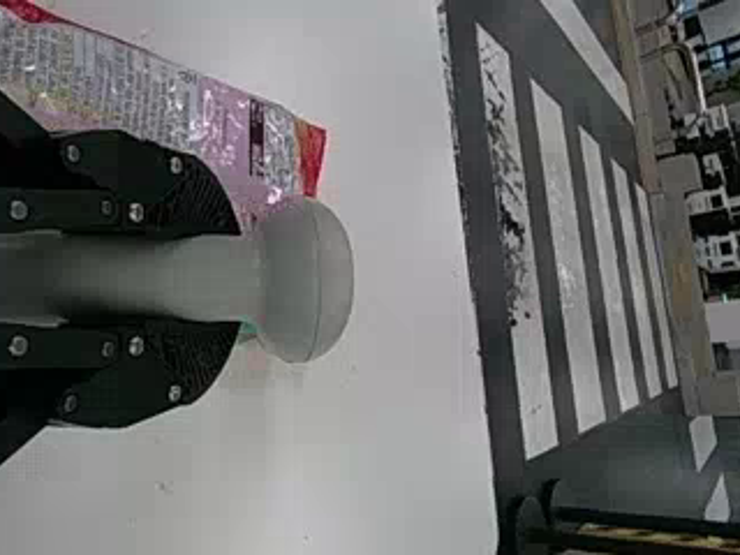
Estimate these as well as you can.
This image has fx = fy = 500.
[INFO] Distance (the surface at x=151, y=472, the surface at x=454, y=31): 2.6 m
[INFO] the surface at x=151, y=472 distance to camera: 0.3 m
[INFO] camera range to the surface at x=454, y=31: 2.4 m
